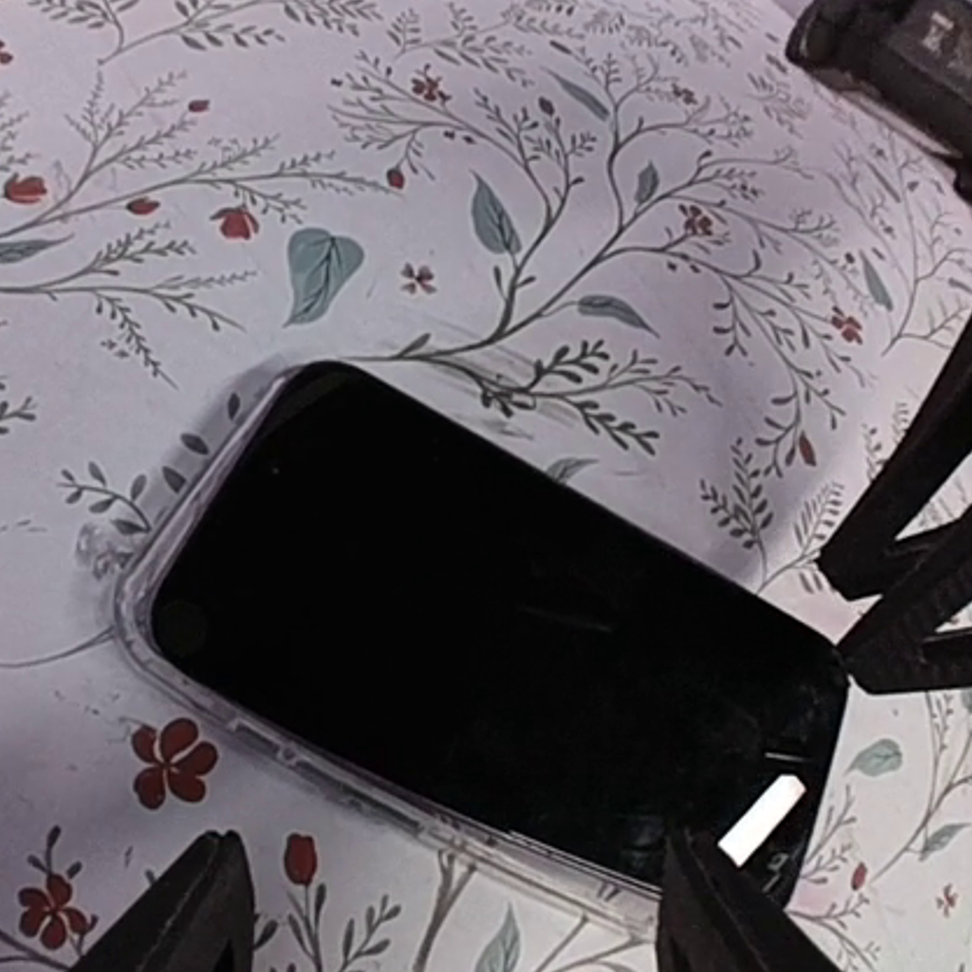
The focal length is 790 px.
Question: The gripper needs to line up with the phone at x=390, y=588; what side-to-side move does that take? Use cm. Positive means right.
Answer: -1.2

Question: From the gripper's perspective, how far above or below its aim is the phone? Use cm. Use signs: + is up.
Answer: +0.6

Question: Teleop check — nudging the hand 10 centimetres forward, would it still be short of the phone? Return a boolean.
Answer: False

